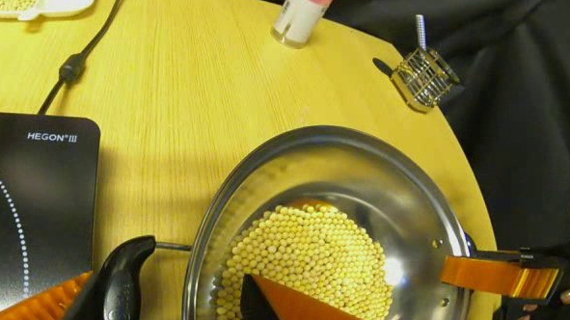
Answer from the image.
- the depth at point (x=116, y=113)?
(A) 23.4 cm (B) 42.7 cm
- A
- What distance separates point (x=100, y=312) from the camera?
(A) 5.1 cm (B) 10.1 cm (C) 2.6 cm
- B
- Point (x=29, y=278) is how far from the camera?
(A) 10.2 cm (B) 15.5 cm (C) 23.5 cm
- A
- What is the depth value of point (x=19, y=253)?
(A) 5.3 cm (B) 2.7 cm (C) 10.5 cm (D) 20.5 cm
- C
